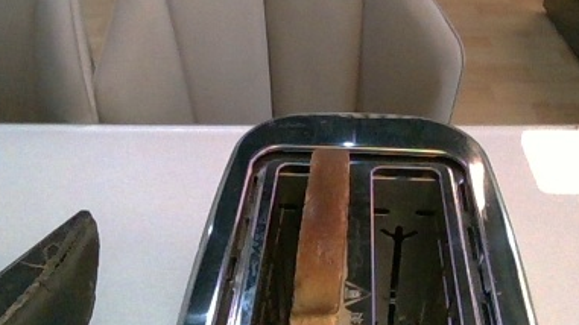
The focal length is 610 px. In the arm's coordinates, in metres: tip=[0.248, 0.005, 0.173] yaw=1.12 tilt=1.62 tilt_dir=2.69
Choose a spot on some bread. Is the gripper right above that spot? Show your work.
Bread: pixel (316, 277)
Spot straight below the gripper: below the image
Offset right in the image: about -0.004 m
Offset up in the image: about 0.102 m
Image right, in the arm's axes = (cos(yaw), sin(yaw)) = (cos(1.12), sin(1.12)) = (0.436, 0.900)
Image up, in the arm's axes = (-sin(yaw), cos(yaw)) = (-0.900, 0.436)
Move = offset right * image right + offset up * image up = -0.004 * (0.436, 0.900) + 0.102 * (-0.900, 0.436) = (-0.094, 0.041) m
Target = tip + move = (0.248, 0.005) + (-0.094, 0.041) = (0.154, 0.046) m
Length of the move = sqrt((-0.094)^2 + 0.041^2) = 0.103 m
Lined up (within 0.02 m)? 0.103 >= 0.02, so no
